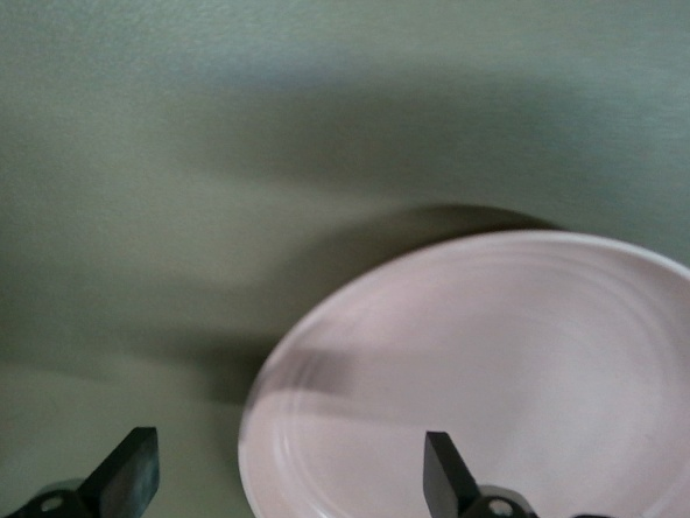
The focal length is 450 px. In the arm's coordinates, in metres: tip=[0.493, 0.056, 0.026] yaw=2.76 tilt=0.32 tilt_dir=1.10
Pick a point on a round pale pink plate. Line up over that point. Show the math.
Round pale pink plate: at (533, 344)
Going straight down, the gripper lands at: (297, 412)
Gap right in the picture ~ 0.095 m
Gap up in the picture ~ 0.027 m
Picture right, in the arm's axes = (cos(yaw), sin(yaw)) = (cos(2.76), sin(2.76)) = (-0.928, 0.372)
Picture up, in the arm's axes = (-sin(yaw), cos(yaw)) = (-0.372, -0.928)
Move = gap right * picture right + gap up * picture up = 0.095 * (-0.928, 0.372) + 0.027 * (-0.372, -0.928) = (-0.098, 0.010) m
Target = tip + move = (0.493, 0.056) + (-0.098, 0.010) = (0.395, 0.066) m
Length of the move = sqrt((-0.098)**2 + 0.010**2) = 0.099 m
Lined up to begin with (within 0.02 m)? 0.099 >= 0.02, so no
